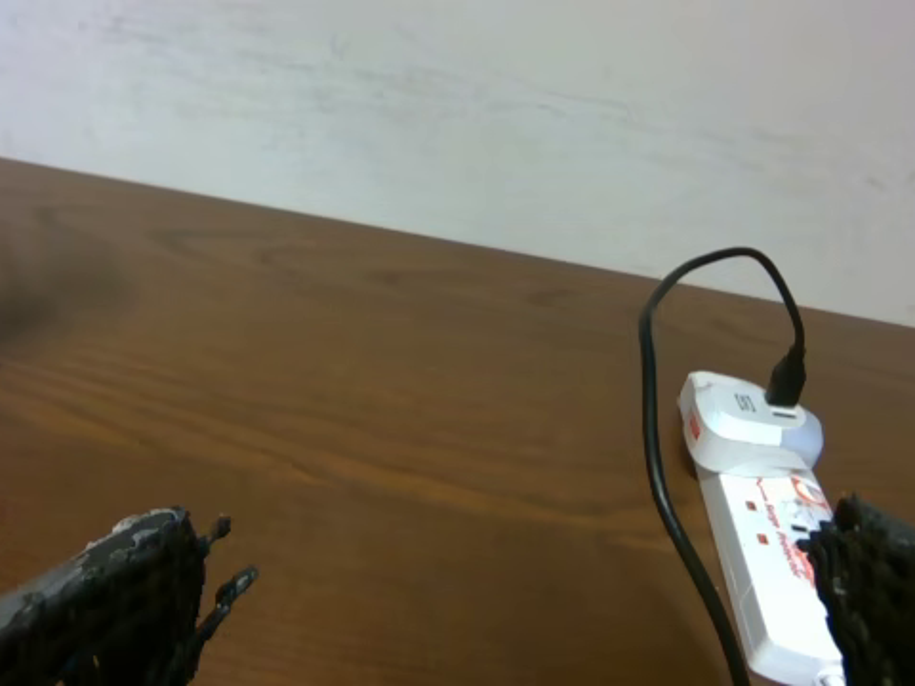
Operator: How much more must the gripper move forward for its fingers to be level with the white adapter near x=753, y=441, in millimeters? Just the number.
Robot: 219
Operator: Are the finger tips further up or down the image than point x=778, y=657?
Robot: up
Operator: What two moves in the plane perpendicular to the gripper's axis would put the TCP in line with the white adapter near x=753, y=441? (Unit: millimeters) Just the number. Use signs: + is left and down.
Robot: -141, 123
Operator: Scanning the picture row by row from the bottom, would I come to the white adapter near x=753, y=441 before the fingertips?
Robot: no
